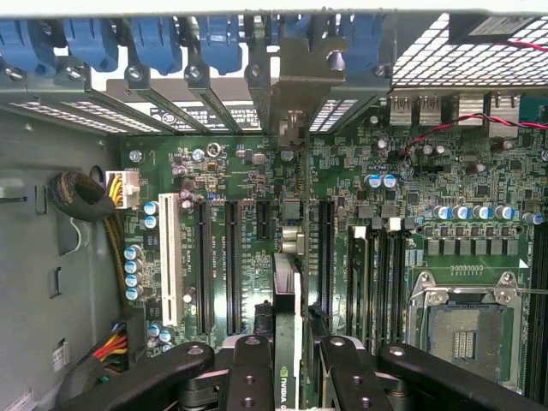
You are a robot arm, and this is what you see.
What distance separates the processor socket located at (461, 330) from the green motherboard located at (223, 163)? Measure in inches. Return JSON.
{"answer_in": 7.8}
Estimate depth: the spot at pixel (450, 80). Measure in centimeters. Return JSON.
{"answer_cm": 17.2}
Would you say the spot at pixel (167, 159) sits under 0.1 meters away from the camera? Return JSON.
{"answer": false}
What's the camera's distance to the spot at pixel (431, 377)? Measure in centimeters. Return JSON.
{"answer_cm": 8.7}
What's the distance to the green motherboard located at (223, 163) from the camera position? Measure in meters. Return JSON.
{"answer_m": 0.223}
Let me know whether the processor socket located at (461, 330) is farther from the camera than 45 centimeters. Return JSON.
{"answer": false}
